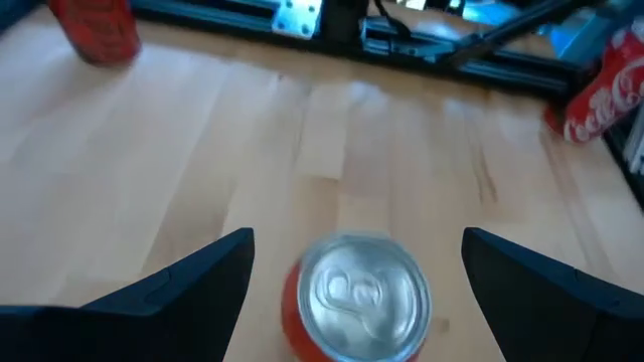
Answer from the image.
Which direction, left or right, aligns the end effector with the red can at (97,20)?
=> That's left.
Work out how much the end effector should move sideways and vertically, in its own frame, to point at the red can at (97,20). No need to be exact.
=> You'd move 23 cm left and 10 cm up.
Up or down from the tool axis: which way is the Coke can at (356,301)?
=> Move the gripper down.
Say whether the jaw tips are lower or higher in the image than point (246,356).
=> The jaw tips are higher in the image.
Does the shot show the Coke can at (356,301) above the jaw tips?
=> No.
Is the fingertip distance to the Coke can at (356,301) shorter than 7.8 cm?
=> yes
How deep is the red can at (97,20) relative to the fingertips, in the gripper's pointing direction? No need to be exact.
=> Something like 24 cm.
